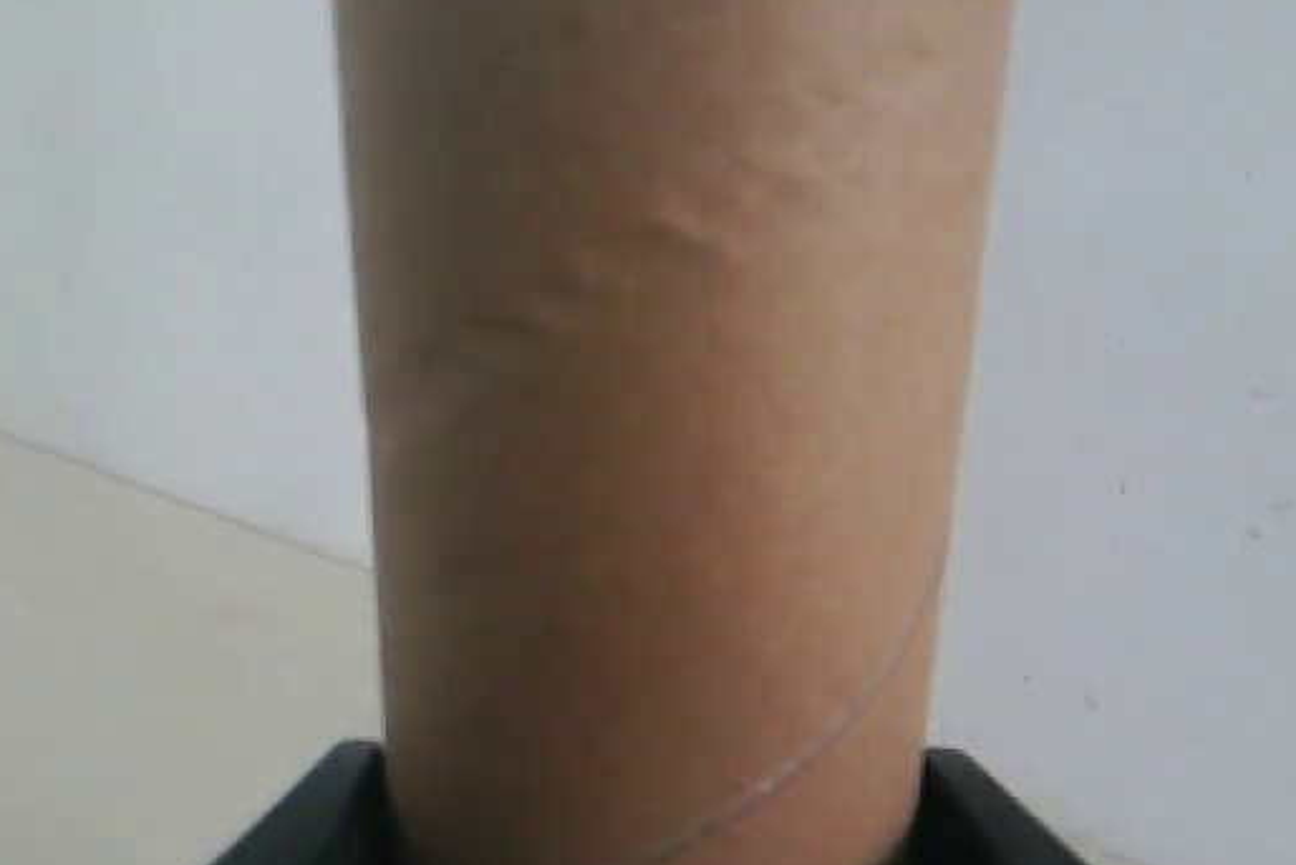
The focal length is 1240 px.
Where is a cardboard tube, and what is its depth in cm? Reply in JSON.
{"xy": [669, 190], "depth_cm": 7.9}
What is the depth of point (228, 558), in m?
0.573
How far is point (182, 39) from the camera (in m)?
0.525
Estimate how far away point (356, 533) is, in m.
0.555
